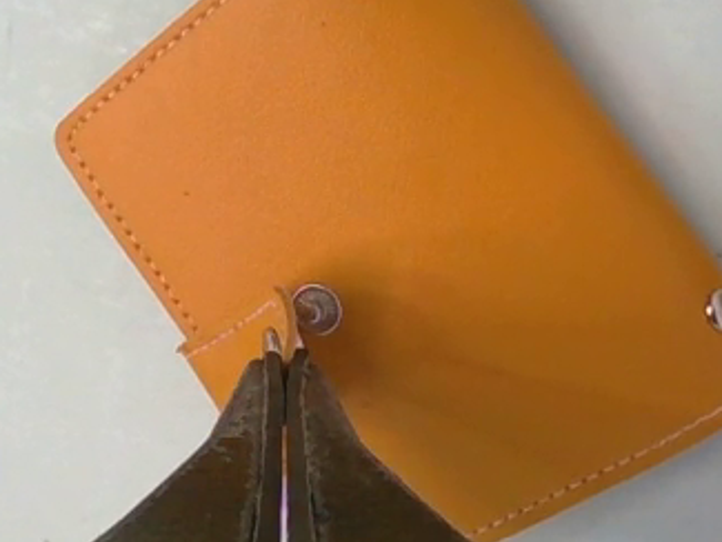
> Tell me how far into the scene the point at [560, 447] sits, measured from the camera. Answer in a sentence.
Its depth is about 0.164 meters.
> Tell me how far into the scene the point at [138, 387] sits, measured from the camera. Answer in a sentence.
Its depth is about 0.194 meters.
> Tell me how far into the scene the point at [554, 540] sits, measured from the camera. Answer in a sentence.
Its depth is about 0.184 meters.
> Tell me how far into the scene the point at [614, 312] sits, measured from the camera. Answer in a sentence.
Its depth is about 0.158 meters.
> Tell me how far into the scene the point at [403, 456] sits, measured from the camera. Answer in a sentence.
Its depth is about 0.169 meters.
